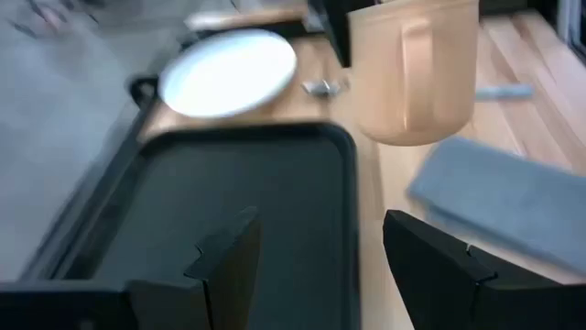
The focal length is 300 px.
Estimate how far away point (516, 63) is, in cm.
45.2
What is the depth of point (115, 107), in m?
2.059
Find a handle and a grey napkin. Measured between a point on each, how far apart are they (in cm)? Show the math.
Handle: at (416, 28), depth ≈ 15.5 cm
Grey napkin: at (501, 192), depth ≈ 33.5 cm
Gap in the image plane ≈ 19.9 cm
Depth gap = 33.5 - 15.5 = 18.0 cm
Distance = √(gap in the image plane² + depth gap²) = √(19.9² + 18.0²) = 26.8 cm
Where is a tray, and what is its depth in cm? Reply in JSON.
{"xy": [277, 169], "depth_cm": 40.9}
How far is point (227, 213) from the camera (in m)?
0.382
